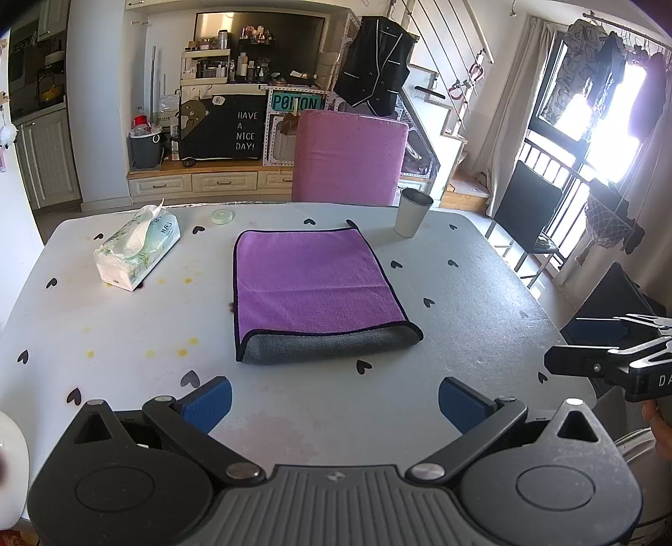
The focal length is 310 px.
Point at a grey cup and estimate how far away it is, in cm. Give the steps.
Pixel: (412, 212)
Edge pixels: (398, 206), (423, 220)
Span in pixels = sqrt((423 - 398)^2 + (220 - 206)^2) = 29 px
Physical span: about 6.7 cm
Depth = focal length * physical span / span in pixels = 310 * 6.7 / 29 = 71.6 cm
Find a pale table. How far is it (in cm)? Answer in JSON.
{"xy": [461, 293], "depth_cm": 63.3}
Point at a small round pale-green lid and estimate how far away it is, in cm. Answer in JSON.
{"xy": [221, 215], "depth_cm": 65.0}
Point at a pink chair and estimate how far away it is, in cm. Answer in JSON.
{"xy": [348, 157], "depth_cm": 187.4}
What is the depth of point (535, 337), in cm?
58.1
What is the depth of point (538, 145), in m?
2.188
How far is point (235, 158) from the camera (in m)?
1.978
